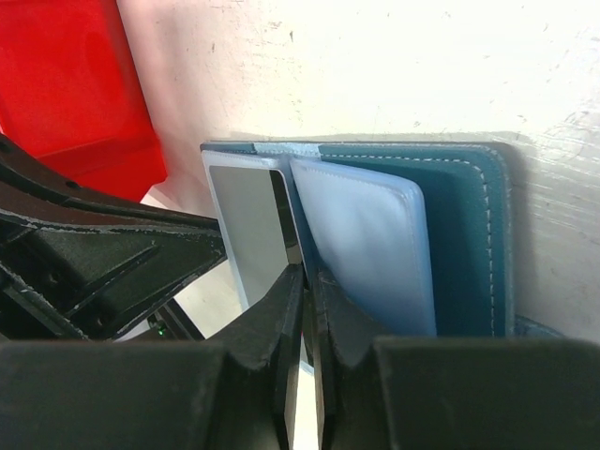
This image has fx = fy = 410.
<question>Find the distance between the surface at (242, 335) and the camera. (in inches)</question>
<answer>Close to 3.2 in.</answer>
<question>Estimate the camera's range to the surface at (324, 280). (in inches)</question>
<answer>Somewhere near 4.9 in.</answer>
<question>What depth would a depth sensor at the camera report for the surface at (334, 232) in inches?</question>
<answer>5.0 in or so.</answer>
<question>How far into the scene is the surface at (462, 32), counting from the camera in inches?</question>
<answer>Roughly 3.1 in from the viewpoint.</answer>
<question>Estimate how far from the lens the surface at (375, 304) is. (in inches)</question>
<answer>It's 4.9 in away.</answer>
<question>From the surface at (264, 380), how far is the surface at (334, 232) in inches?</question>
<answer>Looks like 2.9 in.</answer>
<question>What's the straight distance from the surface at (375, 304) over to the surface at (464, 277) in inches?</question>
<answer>It's about 1.3 in.</answer>
